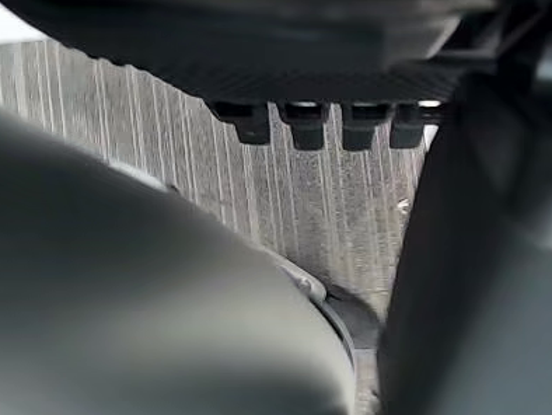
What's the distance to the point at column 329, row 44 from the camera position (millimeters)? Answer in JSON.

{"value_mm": 55}

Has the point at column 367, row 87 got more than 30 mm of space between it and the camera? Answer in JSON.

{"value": true}

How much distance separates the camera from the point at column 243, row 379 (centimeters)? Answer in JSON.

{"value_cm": 7.0}

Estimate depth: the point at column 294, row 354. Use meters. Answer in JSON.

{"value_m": 0.078}

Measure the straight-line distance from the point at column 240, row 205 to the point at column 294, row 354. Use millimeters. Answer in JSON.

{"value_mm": 563}

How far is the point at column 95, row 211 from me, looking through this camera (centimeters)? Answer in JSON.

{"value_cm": 6.2}

